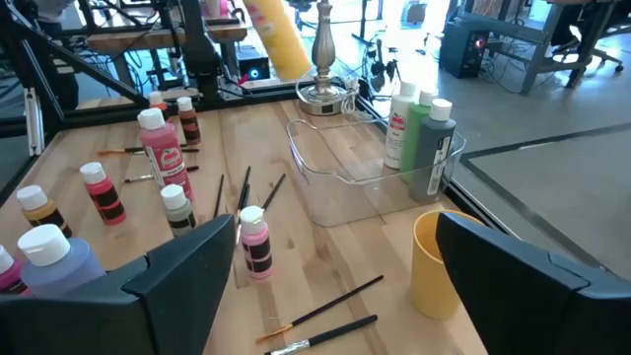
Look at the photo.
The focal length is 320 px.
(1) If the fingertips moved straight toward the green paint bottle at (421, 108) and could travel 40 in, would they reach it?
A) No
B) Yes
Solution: B) Yes
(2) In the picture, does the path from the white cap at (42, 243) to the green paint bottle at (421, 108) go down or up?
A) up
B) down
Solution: A) up
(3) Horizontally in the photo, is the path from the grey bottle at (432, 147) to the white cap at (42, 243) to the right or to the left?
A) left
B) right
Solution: A) left
